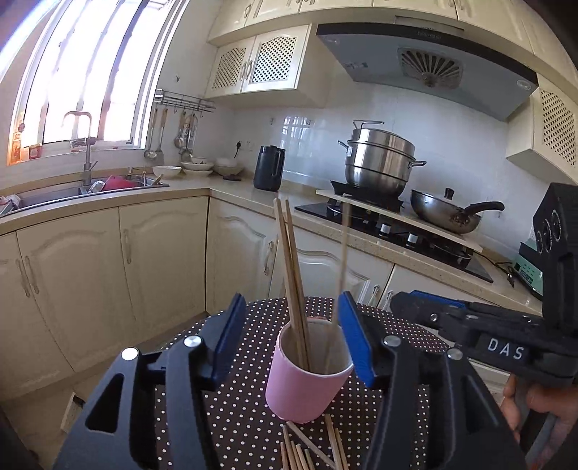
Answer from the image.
Input: Depth of point 206,171 from the viewer?
Output: 130.6 cm
Input: Please tell me the depth of point 400,243 as seen from the camera.
Output: 66.5 cm
Input: Measured from the camera, is point 440,133 farther than point 126,366?
Output: yes
Input: Please report the distance between the lens and point 297,271.
Output: 22.9 cm
Input: Which sits in front relative to the camera, point 290,113 or point 334,195?
Output: point 334,195
